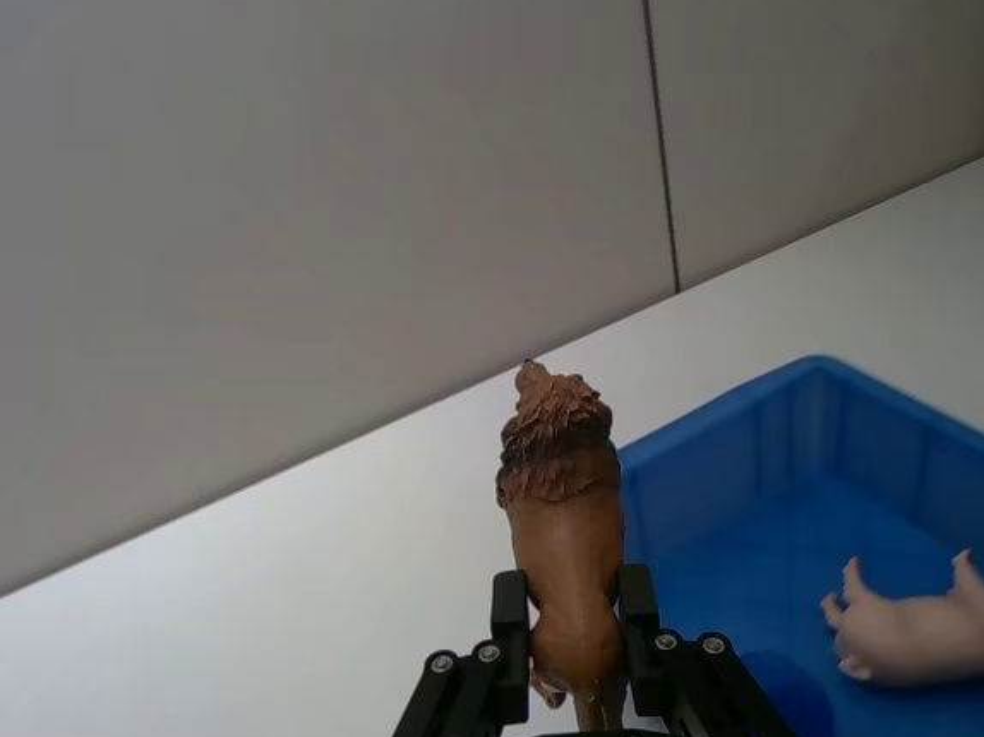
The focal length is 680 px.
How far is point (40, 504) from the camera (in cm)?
40.8
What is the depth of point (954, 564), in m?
0.283
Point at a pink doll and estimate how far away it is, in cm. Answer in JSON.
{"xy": [947, 629], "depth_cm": 25.2}
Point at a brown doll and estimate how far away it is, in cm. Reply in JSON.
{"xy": [564, 532], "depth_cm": 17.5}
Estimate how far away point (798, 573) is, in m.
0.321
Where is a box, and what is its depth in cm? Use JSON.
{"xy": [755, 417], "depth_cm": 33.4}
